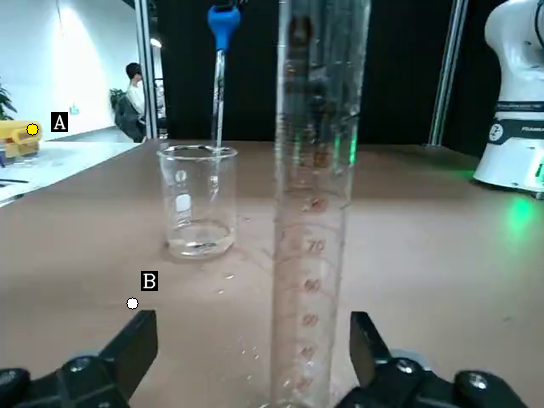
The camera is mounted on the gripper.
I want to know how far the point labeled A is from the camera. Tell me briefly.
Close to 915 mm.

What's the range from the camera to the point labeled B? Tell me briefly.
Around 303 mm.

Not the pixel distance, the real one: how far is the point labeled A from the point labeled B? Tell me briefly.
That's roughly 875 mm.

